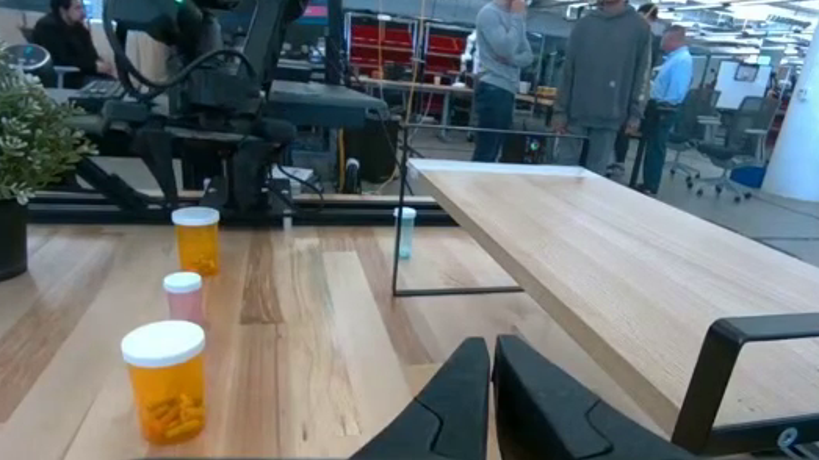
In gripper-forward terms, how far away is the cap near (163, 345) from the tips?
16.9 centimeters

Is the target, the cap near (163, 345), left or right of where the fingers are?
left

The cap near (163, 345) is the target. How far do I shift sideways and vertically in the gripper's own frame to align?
17.5 centimeters left / 9.0 centimeters down

